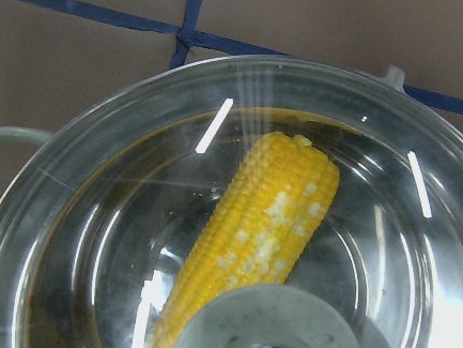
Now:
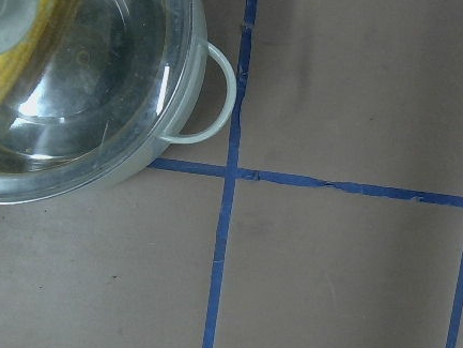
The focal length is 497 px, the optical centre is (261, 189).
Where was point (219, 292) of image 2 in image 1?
out of view
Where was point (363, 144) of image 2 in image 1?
out of view
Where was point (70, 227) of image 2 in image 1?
out of view
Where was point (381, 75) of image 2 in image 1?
out of view
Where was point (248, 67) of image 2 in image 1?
out of view
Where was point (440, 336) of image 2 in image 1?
out of view
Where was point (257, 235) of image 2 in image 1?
out of view
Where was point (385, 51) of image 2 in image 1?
out of view
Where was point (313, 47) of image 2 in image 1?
out of view
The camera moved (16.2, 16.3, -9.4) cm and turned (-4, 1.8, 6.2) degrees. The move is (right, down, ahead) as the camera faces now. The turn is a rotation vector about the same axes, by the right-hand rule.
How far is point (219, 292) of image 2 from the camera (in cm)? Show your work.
Same point in image 1: out of view, so can't triangulate
Depth by eye: about 46.9 cm
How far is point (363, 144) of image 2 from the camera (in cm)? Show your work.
Same point in image 1: out of view, so can't triangulate
Depth by eye: about 46.5 cm
